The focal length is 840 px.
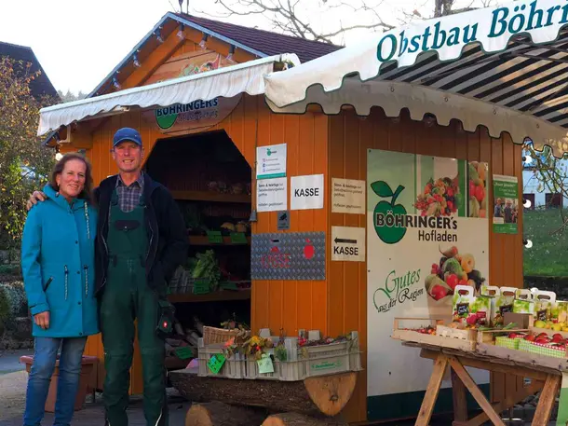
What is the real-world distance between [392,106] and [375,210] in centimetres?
96

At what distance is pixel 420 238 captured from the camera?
284 inches

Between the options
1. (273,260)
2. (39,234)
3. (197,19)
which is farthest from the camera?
(197,19)

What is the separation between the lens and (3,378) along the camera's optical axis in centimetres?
1003

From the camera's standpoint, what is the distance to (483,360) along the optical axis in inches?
224

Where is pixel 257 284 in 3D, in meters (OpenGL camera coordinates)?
(-0.22, -0.60, -7.00)

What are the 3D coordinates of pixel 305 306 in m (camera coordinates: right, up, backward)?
(0.17, -0.73, -6.61)

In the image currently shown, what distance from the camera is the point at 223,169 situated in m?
9.80

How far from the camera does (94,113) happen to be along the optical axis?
757cm

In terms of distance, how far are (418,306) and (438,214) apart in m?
0.83

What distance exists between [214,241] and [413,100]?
319 cm

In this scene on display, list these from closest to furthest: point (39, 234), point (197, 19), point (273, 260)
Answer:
point (39, 234)
point (273, 260)
point (197, 19)

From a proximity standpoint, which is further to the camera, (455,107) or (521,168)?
(521,168)

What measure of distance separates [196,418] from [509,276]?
3400 mm

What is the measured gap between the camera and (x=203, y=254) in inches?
354

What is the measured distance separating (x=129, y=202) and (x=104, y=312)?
80 centimetres

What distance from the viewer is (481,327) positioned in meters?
5.73

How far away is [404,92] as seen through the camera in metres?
6.36

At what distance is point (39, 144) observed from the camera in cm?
1661

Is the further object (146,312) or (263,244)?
(263,244)

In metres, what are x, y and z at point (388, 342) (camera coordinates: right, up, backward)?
(0.86, -1.06, -6.88)

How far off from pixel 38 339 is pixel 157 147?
3765 millimetres

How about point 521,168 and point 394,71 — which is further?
point 521,168
